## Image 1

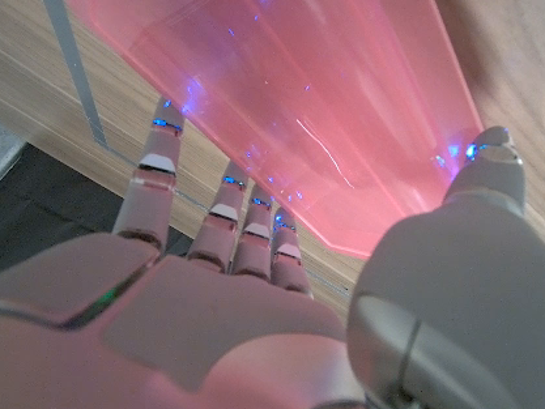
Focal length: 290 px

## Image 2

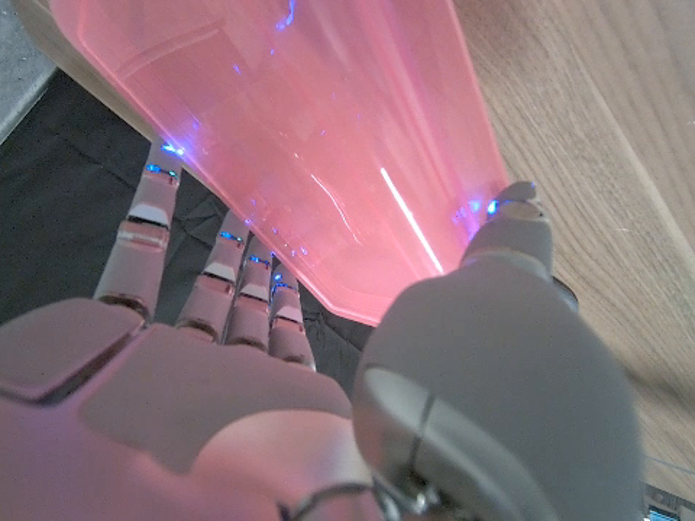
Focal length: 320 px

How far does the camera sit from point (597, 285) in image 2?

approximately 368 mm

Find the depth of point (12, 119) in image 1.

approximately 571 mm

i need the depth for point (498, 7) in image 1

approximately 104 mm

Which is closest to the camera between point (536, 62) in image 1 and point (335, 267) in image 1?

point (536, 62) in image 1

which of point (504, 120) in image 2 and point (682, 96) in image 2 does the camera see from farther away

point (504, 120) in image 2

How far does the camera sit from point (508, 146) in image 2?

approximately 272 mm

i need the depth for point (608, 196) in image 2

approximately 273 mm

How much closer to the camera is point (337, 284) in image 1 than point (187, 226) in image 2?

215 mm

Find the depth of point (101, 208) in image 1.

approximately 736 mm

